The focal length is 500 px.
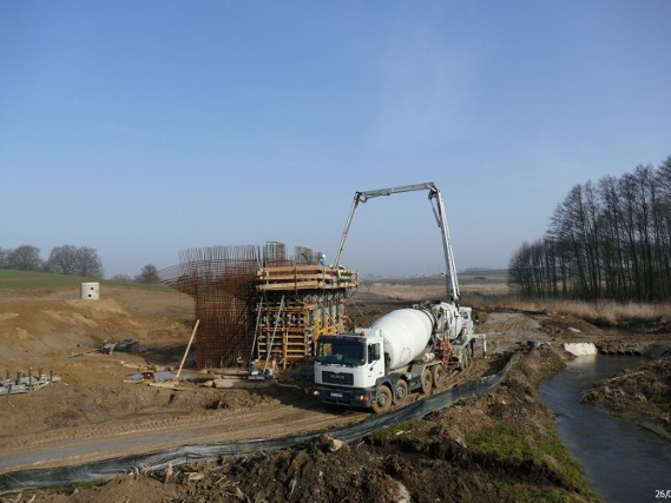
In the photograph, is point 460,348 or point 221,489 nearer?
point 221,489

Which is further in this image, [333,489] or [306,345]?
[306,345]

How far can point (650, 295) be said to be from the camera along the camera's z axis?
52.4 meters

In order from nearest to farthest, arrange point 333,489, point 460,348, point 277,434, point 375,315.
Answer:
point 333,489 → point 277,434 → point 460,348 → point 375,315

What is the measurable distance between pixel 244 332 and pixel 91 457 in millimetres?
12259

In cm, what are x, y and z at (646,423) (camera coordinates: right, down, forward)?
(1089, 603, 1765)

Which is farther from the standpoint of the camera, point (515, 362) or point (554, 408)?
point (515, 362)

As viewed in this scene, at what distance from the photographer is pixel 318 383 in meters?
16.6

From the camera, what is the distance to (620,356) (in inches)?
1291

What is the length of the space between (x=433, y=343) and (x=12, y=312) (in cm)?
2581

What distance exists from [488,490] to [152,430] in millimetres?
10124

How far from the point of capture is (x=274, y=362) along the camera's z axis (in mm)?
22473

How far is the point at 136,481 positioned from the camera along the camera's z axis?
10.00m

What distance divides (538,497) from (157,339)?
102 feet

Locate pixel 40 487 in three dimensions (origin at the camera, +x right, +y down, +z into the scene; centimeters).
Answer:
(-591, 473, 992)

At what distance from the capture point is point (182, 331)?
39189 mm

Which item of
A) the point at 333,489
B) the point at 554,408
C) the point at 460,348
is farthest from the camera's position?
the point at 460,348

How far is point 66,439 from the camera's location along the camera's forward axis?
47.3 feet

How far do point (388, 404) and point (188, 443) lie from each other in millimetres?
6684

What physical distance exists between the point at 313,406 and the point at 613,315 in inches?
1492

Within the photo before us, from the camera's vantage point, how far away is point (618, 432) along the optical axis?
16741 mm

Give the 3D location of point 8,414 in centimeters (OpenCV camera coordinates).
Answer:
(-1076, 536, 1628)

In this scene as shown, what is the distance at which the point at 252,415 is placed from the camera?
55.1ft
